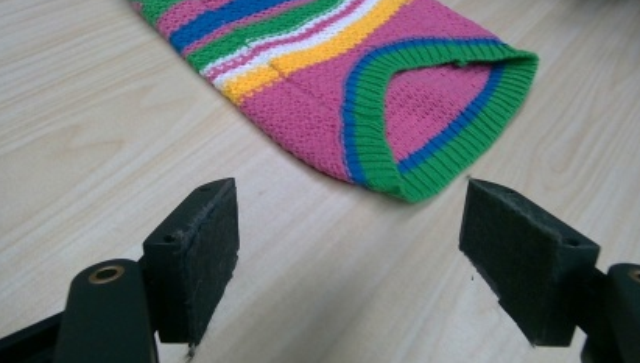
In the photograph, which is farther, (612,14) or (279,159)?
(612,14)

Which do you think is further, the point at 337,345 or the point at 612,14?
the point at 612,14

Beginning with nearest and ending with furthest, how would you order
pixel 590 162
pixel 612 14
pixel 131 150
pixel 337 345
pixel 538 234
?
pixel 538 234, pixel 337 345, pixel 131 150, pixel 590 162, pixel 612 14

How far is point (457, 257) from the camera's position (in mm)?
150

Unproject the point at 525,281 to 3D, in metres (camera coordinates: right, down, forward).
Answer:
(0.046, 0.022, 0.075)

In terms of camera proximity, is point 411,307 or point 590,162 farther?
point 590,162

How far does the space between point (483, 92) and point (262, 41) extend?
5.23 inches

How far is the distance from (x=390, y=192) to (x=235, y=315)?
3.27 inches

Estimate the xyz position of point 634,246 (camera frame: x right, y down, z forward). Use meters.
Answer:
(0.152, 0.032, 0.162)

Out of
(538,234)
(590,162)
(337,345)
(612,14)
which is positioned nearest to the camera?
(538,234)

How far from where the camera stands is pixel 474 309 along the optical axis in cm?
13.9

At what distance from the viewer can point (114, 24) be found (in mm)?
201

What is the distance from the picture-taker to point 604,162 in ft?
0.62

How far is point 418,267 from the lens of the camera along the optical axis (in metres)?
0.15

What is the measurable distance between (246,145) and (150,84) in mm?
66

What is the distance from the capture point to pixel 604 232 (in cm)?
16.5

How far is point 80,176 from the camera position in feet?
0.49

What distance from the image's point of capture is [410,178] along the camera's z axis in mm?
164

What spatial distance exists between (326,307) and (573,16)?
29.4cm

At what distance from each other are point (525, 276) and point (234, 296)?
0.10 m

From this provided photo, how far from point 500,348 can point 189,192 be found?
0.474ft

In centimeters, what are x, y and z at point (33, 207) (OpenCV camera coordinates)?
(-12.0, 1.1, 14.0)

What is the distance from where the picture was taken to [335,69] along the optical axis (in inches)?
7.55
